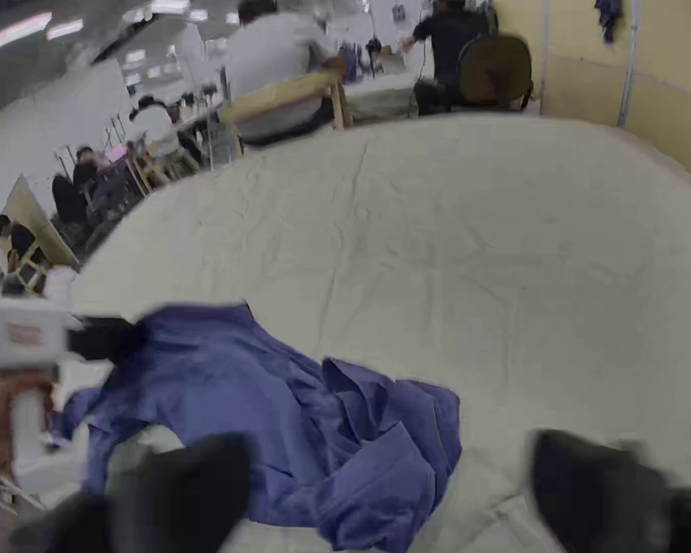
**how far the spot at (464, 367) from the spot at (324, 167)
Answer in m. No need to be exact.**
0.55 m

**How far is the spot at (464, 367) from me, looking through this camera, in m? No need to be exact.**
0.23 m

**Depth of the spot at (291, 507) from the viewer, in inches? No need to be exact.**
6 in

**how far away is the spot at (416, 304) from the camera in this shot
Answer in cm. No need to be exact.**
29 cm

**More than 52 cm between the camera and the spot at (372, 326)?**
no

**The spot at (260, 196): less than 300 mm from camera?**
no

